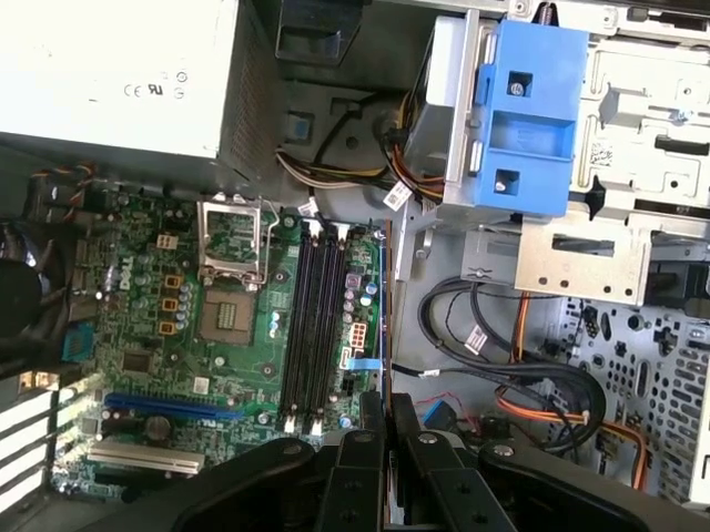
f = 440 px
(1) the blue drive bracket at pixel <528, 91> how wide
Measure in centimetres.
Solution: About 4 centimetres
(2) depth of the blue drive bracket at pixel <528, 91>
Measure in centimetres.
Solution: About 19 centimetres
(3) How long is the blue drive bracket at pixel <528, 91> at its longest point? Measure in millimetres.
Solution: About 82 millimetres
